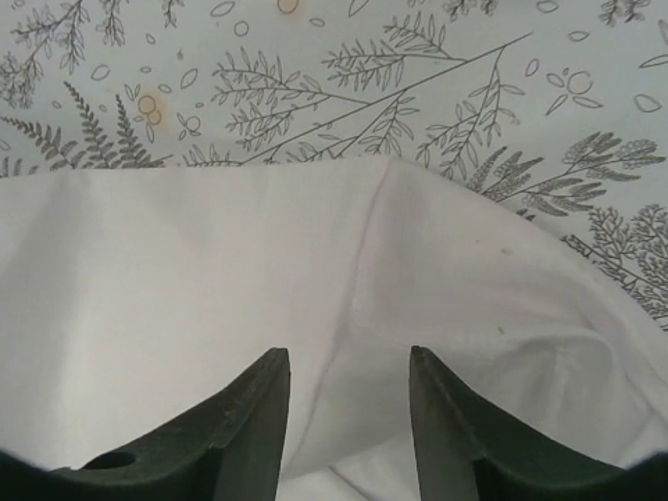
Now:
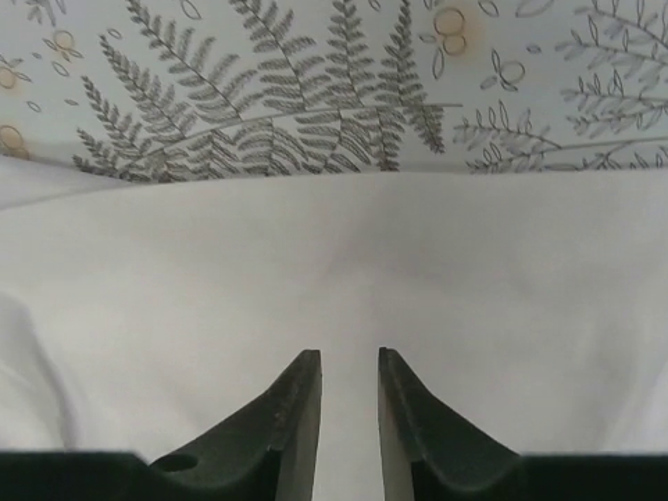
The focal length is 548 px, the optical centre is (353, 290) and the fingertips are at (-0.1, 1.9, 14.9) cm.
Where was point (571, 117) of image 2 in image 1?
[238, 140]
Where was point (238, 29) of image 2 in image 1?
[33, 149]
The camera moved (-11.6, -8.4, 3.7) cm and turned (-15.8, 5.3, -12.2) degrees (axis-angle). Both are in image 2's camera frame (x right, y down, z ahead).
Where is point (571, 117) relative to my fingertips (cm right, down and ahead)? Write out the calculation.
Same point in image 1: (238, 140)
Lens distortion: small
Without the rotation = (238, 140) rotated by (15.8, -5.3, 12.2) degrees = (222, -77)
Shift in x = 222 - 571 = -349 px
Pixels from centre = 222 - 353 = -131 px
Depth = (focal length * move right - pixels from centre * move ahead) / shift = (548 * (-11.6) - (-131) * 3.7) / (-349) = (-6356.8 - (-484.7)) / (-349) = -5872.1 / (-349) = 16.8 cm
Right of the camera ≈ 6.8 cm
Down from the camera ≈ -5.4 cm
Offset = (right, down, depth) - fingertips = (6.8, -5.4, 16.8) - (-0.1, 1.9, 14.9) = (6.9, -7.3, 1.9) cm
Would the fingertips close on that exact spot? no
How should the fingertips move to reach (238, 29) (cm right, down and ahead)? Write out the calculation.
Same point in image 1: (33, 149)
Lens distortion: small
Without the rotation = (33, 149) rotated by (15.8, -5.3, 12.2) degrees = (-29, -134)
Shift in x = -29 - 238 = -267 px
Pixels from centre = -29 - 353 = -382 px
Depth = (focal length * move right - pixels from centre * move ahead) / shift = (548 * (-11.6) - (-382) * 3.7) / (-267) = (-6356.8 - (-1413.4)) / (-267) = -4943.4 / (-267) = 18.5 cm
Right of the camera = (x - centre x) * depth / focal length = (238 - 353) * 18.5 / 548 = -3.9 cm
Down from the camera = (y - centre y) * depth / focal length = (29 - 290) * 18.5 / 548 = -8.8 cm
Offset = (right, down, depth) - fingertips = (-3.9, -8.8, 18.5) - (-0.1, 1.9, 14.9) = (-3.8, -10.7, 3.6) cm
Would the fingertips close on that exact spot? no
